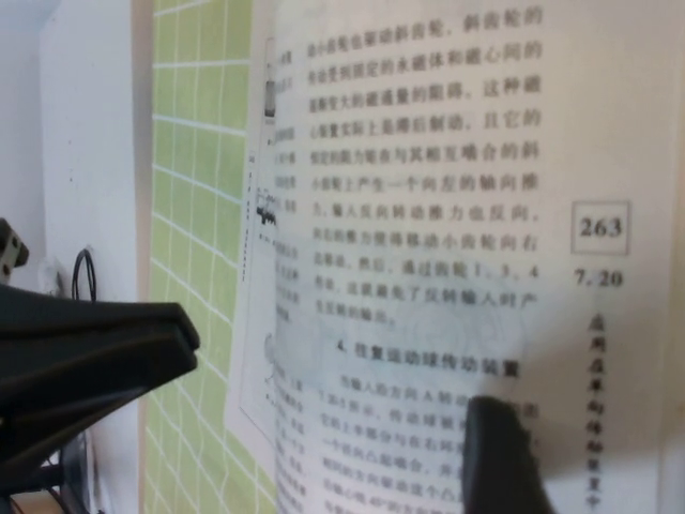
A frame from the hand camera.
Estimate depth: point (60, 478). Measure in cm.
89.9
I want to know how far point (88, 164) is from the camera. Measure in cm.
75.1
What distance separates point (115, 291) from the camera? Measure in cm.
67.4
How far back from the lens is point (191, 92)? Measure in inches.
16.1
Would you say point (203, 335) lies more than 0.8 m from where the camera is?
No
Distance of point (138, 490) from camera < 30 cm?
No
